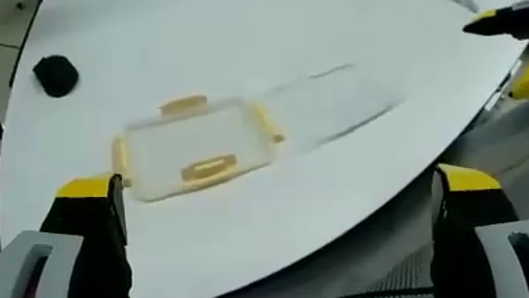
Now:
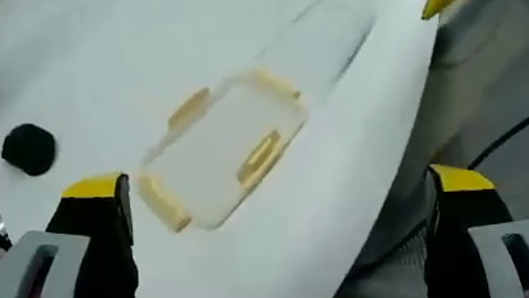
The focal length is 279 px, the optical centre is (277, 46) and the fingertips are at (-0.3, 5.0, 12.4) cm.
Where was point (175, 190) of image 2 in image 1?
[135, 158]
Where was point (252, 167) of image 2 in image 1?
[198, 173]
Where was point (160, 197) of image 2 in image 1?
[122, 158]
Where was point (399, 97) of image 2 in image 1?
[372, 185]
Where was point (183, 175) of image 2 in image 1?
[146, 151]
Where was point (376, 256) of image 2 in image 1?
out of view
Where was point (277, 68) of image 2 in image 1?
[274, 110]
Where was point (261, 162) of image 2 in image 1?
[209, 174]
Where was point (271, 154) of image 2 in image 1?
[221, 172]
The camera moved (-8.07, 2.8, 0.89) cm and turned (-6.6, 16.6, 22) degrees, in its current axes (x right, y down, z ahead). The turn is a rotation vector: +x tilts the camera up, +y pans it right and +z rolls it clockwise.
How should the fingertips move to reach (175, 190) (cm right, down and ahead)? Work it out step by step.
Match in image 1: (135, 158)
Lens distortion: large, but it mostly cancels out here
With the camera's turn undone = (135, 158) rotated by (6.6, -16.6, -22) degrees = (85, 206)
Shift in x = 85 - 175 = -90 px
Pixels from centre = 85 - 277 = -192 px
Depth = (focal length * move right - pixels from centre * move ahead) / shift = (279 * (-8.07) - (-192) * 0.89) / (-90) = (-2251.53 - (-170.88)) / (-90) = -2080.65 / (-90) = 23.1 cm
Right of the camera ≈ -9.9 cm
Down from the camera ≈ 13.9 cm
From the fingertips = (right, down, depth) - fingertips = (-9.9, 13.9, 23.1) - (-0.3, 5.0, 12.4) = (-9.6, 8.9, 10.7) cm
Would closing now pinch that exact spot? no
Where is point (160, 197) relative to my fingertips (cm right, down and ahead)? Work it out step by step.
Match in image 1: (122, 158)
Lens distortion: large, but it mostly cancels out here
With the camera's turn undone = (122, 158) rotated by (6.6, -16.6, -22) degrees = (70, 214)
Shift in x = 70 - 160 = -90 px
Pixels from centre = 70 - 277 = -207 px
Depth = (focal length * move right - pixels from centre * move ahead) / shift = (279 * (-8.07) - (-207) * 0.89) / (-90) = (-2251.53 - (-184.23)) / (-90) = -2067.3 / (-90) = 23.0 cm
Right of the camera ≈ -11.6 cm
Down from the camera ≈ 15.0 cm
From the fingertips = (right, down, depth) - fingertips = (-11.6, 15.0, 23.0) - (-0.3, 5.0, 12.4) = (-11.3, 10.0, 10.6) cm
Would closing now pinch that exact spot? no
